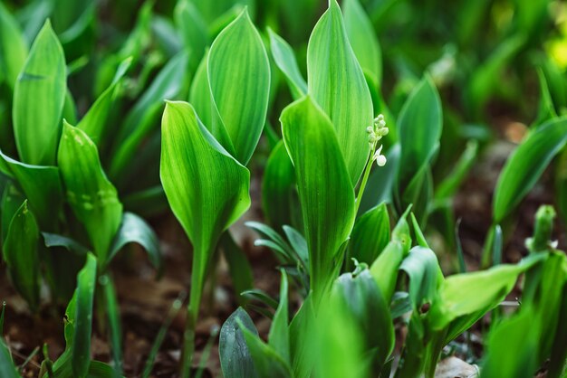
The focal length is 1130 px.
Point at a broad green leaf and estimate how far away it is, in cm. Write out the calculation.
Location: (200, 184)
Opposite edges: (184, 103), (198, 302)
Size in the image = sqrt((198 - 184)^2 + (302 - 103)^2) = 199 px
Real size: about 12.5 cm
Depth = focal length * real size / size in the image = 1130 * 12.5 / 199 = 71.0 cm
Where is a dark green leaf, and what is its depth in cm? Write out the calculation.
Location: (320, 187)
Opposite edges: (305, 97), (327, 287)
Size in the image = sqrt((327 - 305)^2 + (287 - 97)^2) = 191 px
Real size: about 11.5 cm
Depth = focal length * real size / size in the image = 1130 * 11.5 / 191 = 68.0 cm
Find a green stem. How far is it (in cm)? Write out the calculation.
Location: (364, 179)
Opposite edges: (354, 214), (375, 143)
Size in the image = sqrt((375 - 354)^2 + (214 - 143)^2) = 74 px
Real size: about 4.6 cm
Depth = focal length * real size / size in the image = 1130 * 4.6 / 74 = 70.2 cm
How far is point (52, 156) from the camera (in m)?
0.781
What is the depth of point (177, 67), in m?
0.847
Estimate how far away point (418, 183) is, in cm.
79.2
